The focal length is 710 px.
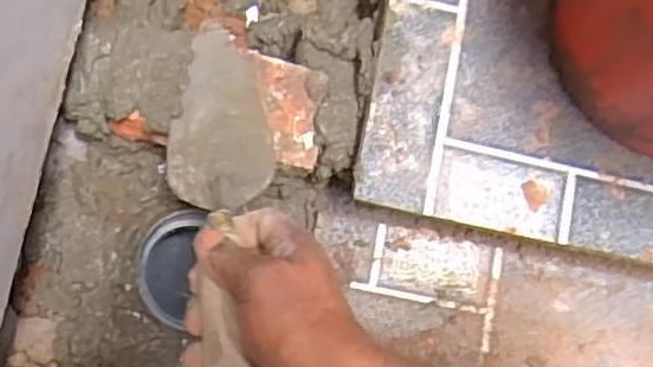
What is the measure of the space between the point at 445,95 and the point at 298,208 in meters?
0.146

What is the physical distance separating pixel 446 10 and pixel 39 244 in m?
0.357

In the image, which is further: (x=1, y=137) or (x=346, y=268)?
(x=346, y=268)

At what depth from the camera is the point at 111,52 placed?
1.667 ft

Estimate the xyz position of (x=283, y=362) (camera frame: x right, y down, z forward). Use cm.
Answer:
(-2.2, 9.0, 35.5)

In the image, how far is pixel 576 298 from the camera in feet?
2.025

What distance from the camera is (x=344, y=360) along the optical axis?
1.141 feet

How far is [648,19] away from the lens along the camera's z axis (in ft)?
1.472

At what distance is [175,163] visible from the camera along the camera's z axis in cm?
50.0

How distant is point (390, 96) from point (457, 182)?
7.8 centimetres

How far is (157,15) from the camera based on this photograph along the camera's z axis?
22.52 inches

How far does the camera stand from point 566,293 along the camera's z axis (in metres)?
0.617

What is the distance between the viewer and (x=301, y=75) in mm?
541

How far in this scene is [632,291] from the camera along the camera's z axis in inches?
24.80

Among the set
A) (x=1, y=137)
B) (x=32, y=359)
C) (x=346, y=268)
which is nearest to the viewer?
(x=1, y=137)

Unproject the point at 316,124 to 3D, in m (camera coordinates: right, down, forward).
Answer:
(-0.009, -0.042, 0.536)

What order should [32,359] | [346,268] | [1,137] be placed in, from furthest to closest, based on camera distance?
1. [346,268]
2. [32,359]
3. [1,137]

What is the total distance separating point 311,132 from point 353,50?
0.225ft

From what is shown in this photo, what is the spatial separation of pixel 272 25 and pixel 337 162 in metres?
0.143

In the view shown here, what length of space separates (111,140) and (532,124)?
1.028 ft

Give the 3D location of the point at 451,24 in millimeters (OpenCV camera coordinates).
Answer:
(88, -115, 553)

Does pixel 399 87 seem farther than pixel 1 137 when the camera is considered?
Yes
